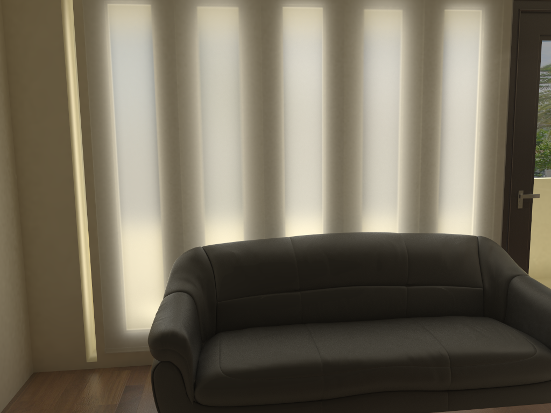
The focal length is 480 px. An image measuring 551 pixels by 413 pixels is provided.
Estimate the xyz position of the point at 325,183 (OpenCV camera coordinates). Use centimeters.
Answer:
(34, -16, 327)

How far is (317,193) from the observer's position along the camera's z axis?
10.7 ft

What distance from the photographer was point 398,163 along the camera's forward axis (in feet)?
10.8

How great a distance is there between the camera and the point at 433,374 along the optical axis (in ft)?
7.81

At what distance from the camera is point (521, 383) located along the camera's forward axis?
8.08 ft

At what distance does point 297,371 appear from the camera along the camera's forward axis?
232cm

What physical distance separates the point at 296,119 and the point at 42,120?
5.33 feet

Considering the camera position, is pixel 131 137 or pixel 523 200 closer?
pixel 131 137

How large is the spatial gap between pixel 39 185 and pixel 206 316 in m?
1.39

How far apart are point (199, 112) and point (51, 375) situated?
200 centimetres

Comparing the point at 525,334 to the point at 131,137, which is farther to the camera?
the point at 131,137

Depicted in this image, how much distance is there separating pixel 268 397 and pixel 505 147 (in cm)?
239

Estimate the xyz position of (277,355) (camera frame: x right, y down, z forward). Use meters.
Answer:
(0.01, 0.75, 2.40)

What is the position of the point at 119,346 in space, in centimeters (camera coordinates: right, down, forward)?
(-106, 95, 325)

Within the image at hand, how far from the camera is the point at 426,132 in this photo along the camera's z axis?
3299 millimetres

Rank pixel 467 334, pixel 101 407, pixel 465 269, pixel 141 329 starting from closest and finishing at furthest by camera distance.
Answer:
pixel 467 334 < pixel 101 407 < pixel 465 269 < pixel 141 329

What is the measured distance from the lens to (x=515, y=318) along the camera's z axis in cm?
286

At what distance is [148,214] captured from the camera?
10.4 ft

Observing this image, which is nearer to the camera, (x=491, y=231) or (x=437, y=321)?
(x=437, y=321)

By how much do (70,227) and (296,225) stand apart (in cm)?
150

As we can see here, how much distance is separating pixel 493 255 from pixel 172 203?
213 cm

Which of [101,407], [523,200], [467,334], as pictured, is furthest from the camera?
[523,200]

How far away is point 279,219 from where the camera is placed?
3263 mm
